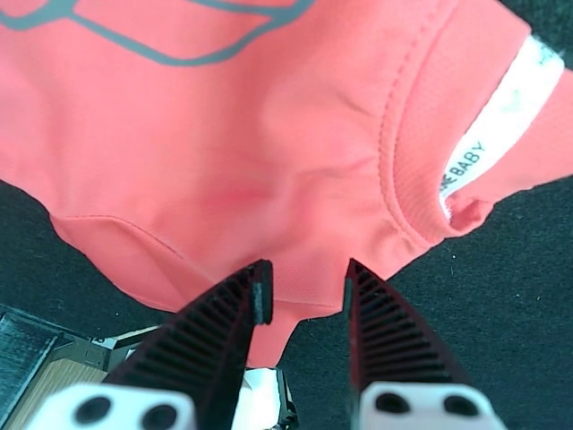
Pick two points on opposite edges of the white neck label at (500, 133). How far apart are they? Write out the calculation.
Real size ≈ 1.3 cm
Opposite edges: (476, 117), (515, 143)
Size in the image = √((515 - 476)² + (143 - 117)²) = 47 px
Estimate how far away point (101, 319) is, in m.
0.254
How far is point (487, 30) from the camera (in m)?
0.095
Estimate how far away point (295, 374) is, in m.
0.263
